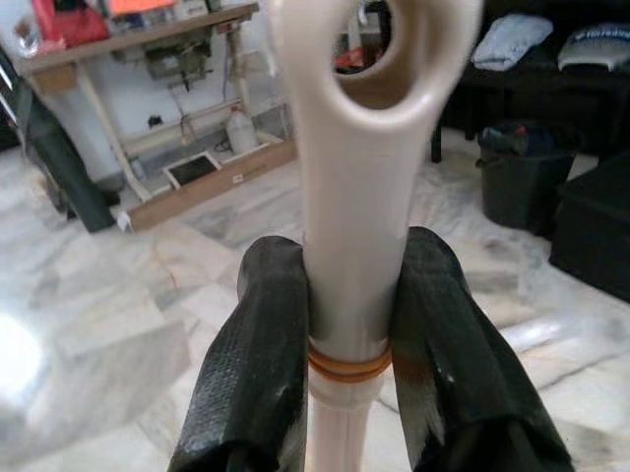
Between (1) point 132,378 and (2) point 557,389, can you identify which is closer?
(2) point 557,389

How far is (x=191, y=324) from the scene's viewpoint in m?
1.239

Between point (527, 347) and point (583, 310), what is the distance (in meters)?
0.202

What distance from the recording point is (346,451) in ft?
0.414

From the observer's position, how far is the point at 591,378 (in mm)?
893

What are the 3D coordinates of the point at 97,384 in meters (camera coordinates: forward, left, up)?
(1.112, 0.608, -0.426)

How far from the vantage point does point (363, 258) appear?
75mm

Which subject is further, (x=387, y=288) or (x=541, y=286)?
(x=541, y=286)

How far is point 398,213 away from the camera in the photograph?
2.83 inches

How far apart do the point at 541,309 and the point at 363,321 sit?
3.768 feet

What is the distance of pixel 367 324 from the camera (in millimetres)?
86

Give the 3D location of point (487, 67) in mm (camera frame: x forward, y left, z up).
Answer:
(1329, -569, 549)

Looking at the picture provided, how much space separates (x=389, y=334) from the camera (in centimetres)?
9.1

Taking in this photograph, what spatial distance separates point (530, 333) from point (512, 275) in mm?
220

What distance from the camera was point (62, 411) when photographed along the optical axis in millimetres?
1062

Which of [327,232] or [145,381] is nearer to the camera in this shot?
[327,232]

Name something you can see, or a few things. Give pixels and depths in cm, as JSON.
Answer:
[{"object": "broom handle", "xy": [359, 197], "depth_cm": 6.7}]

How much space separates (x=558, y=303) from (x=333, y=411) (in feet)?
3.792
